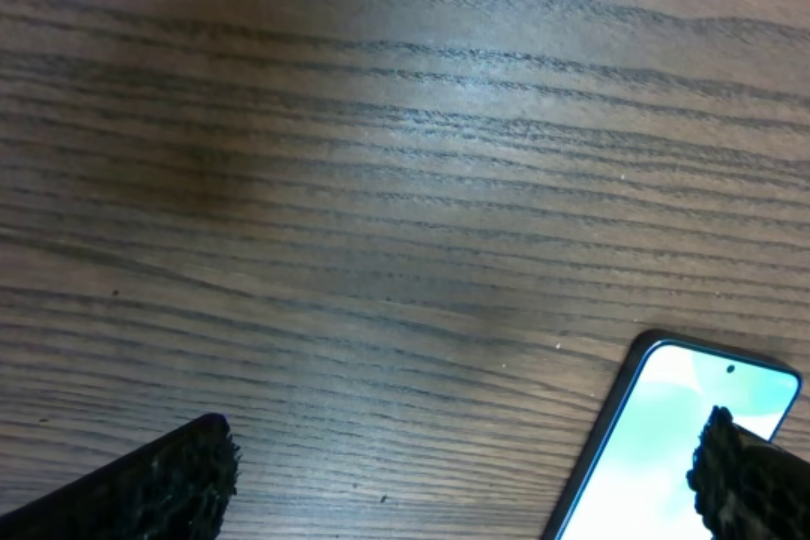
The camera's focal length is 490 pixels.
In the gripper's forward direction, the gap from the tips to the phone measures 5.9 centimeters.
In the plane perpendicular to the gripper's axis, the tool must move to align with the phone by 6.1 centimeters right and 9.0 centimeters down.
